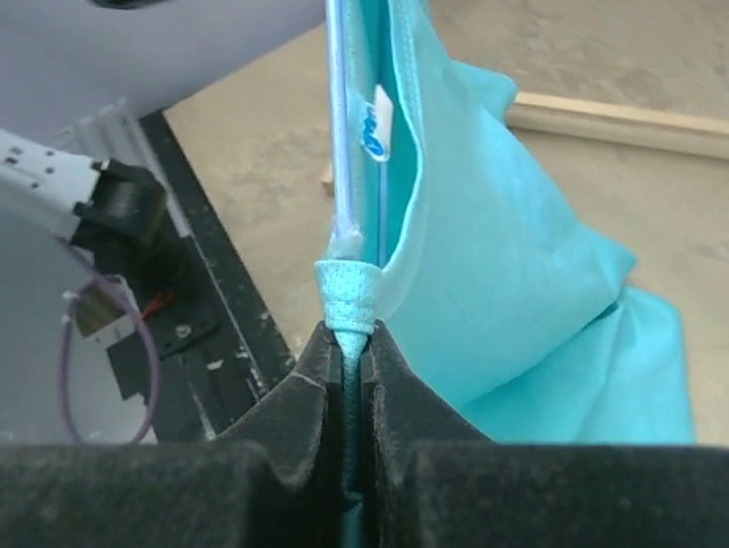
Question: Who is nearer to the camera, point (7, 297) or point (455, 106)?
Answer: point (455, 106)

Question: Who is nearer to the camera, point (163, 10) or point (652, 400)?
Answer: point (652, 400)

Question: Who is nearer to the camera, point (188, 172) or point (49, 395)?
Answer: point (49, 395)

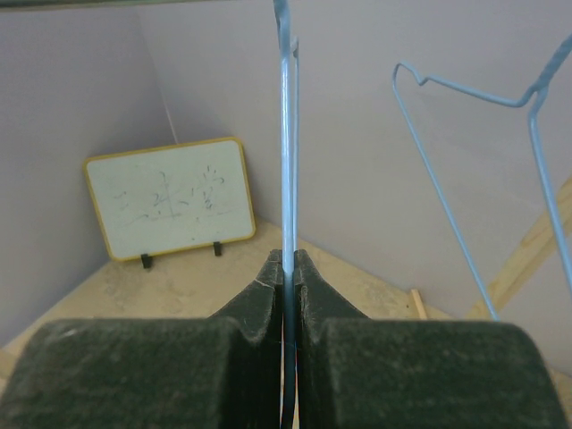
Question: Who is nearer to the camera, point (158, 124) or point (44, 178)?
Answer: point (44, 178)

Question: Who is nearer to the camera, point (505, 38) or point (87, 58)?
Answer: point (505, 38)

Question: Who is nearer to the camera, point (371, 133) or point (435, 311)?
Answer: point (371, 133)

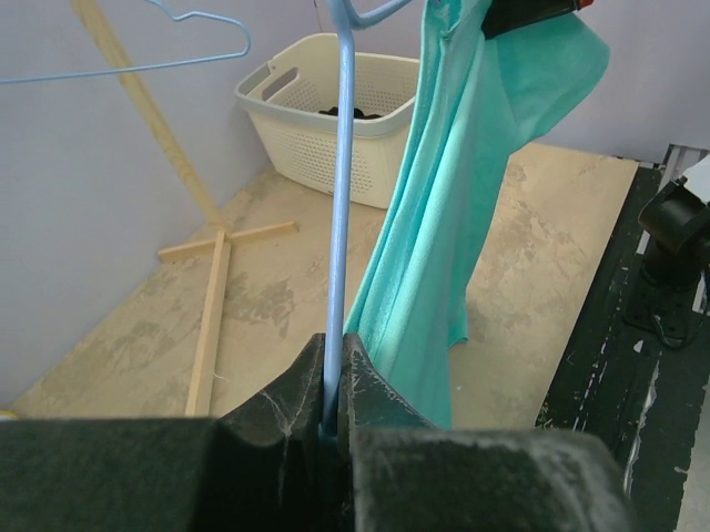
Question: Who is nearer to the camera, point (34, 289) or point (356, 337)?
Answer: point (356, 337)

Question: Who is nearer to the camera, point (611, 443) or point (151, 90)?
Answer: point (611, 443)

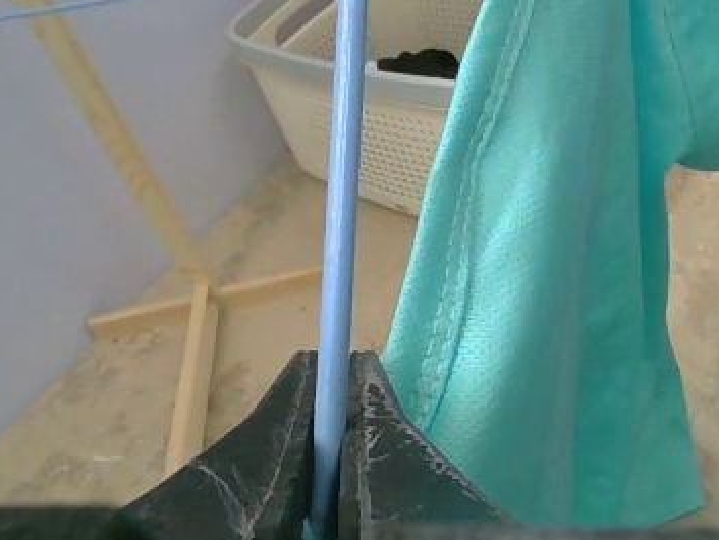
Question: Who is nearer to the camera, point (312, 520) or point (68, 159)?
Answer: point (312, 520)

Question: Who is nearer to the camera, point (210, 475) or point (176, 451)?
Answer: point (210, 475)

